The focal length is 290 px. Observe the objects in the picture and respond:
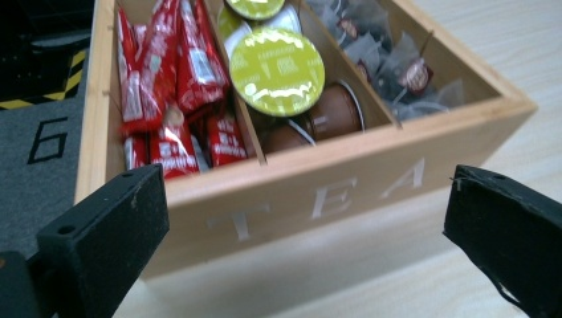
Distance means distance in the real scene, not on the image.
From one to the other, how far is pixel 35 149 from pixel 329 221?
1.243m

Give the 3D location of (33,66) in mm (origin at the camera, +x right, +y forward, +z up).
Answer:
(-1049, 1211, 392)

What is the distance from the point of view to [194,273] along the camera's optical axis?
0.169 meters

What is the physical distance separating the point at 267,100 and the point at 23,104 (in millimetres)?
1459

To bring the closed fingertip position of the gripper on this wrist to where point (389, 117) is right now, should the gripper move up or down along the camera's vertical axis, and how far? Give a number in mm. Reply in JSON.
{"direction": "up", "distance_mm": 29}

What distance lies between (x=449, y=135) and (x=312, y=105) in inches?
2.86

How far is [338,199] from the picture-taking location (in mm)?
162

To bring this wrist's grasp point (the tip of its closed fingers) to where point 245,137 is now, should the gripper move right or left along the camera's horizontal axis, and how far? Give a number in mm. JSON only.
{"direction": "left", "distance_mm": 29}

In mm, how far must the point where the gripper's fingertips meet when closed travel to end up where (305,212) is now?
53

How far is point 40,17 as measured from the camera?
1.326 m

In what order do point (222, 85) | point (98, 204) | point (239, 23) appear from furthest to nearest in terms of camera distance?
point (239, 23), point (222, 85), point (98, 204)

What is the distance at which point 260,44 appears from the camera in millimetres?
164

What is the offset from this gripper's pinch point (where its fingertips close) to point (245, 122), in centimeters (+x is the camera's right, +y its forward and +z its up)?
(-2.7, 3.1, 2.6)

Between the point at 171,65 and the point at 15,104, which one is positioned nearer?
the point at 171,65

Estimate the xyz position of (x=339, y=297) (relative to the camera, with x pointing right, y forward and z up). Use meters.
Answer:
(0.033, 0.162, -0.078)

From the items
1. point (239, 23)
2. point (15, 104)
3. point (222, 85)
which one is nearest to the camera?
point (222, 85)

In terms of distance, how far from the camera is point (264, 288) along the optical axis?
0.540 ft

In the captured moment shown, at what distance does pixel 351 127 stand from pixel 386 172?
0.034 meters

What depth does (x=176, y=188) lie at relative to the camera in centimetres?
12.1

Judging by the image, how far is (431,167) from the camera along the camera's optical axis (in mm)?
169

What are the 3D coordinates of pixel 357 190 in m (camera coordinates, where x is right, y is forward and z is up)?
(0.042, 0.161, -0.017)

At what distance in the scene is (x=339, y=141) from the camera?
0.136 m

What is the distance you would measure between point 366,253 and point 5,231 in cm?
109.4

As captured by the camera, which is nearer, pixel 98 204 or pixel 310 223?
pixel 98 204

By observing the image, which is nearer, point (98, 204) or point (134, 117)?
point (98, 204)

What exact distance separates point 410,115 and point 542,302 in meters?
0.135

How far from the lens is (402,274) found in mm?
170
